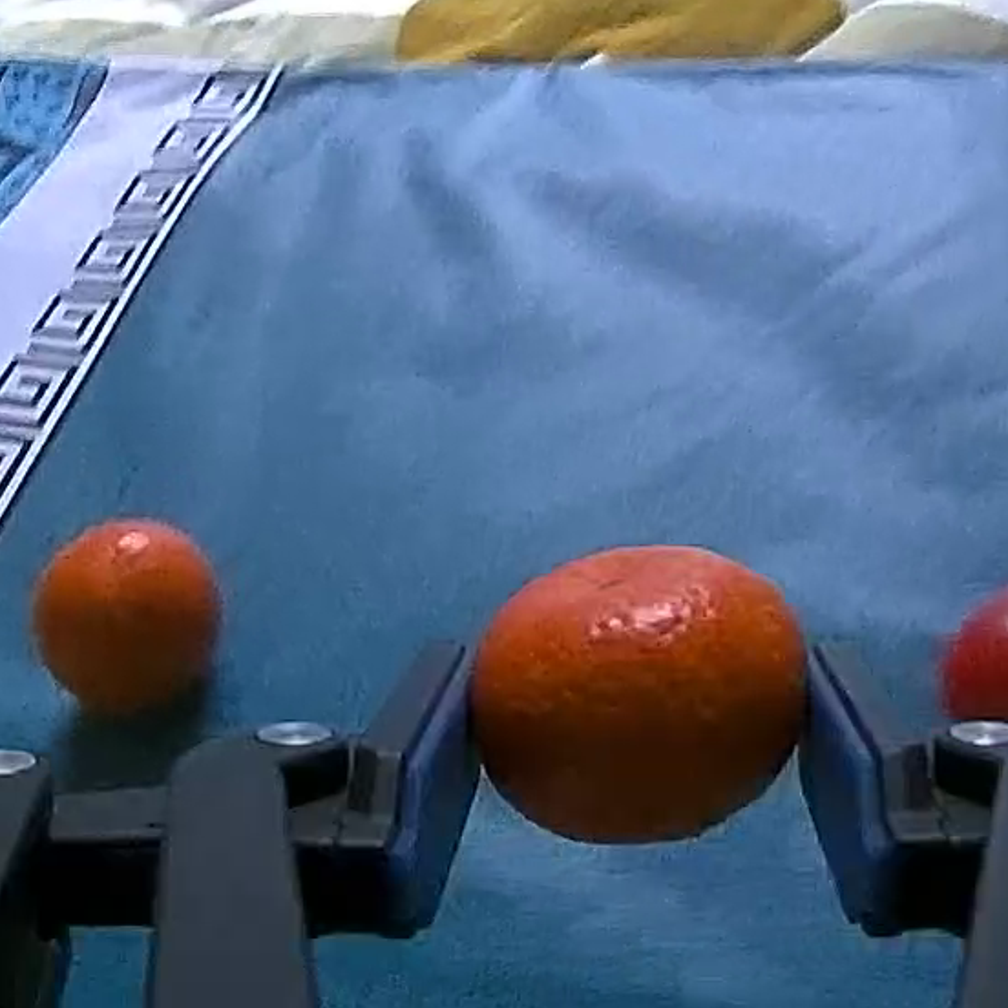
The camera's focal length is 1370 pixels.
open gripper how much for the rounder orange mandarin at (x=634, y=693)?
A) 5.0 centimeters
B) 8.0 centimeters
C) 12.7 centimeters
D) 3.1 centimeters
D
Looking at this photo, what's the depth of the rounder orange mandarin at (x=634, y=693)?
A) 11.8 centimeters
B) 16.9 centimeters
A
